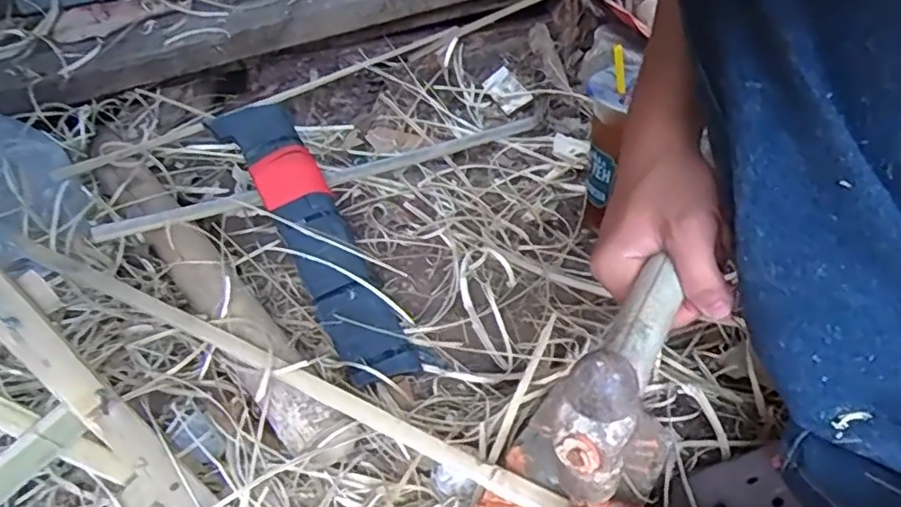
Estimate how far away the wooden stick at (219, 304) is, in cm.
48.8
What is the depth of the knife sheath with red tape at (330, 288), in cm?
53.9
